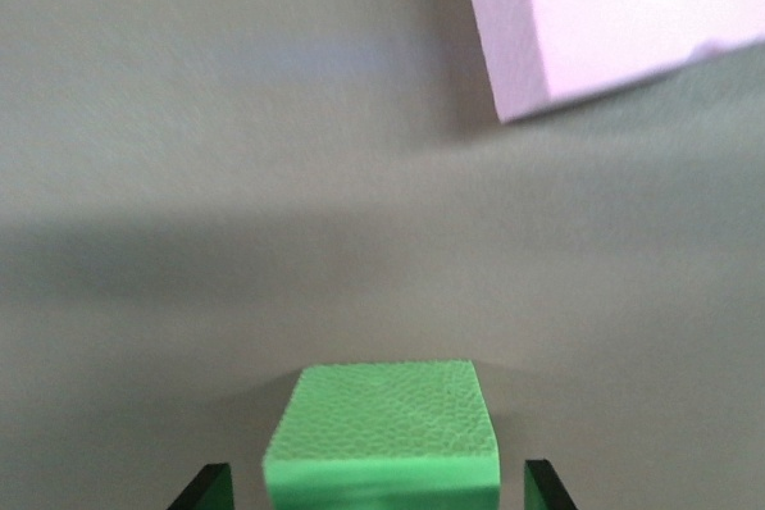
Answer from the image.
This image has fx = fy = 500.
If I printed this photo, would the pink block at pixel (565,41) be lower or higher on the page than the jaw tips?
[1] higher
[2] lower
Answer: 1
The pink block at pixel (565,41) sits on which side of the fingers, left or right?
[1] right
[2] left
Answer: 1
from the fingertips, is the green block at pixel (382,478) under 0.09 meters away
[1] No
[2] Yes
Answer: 2
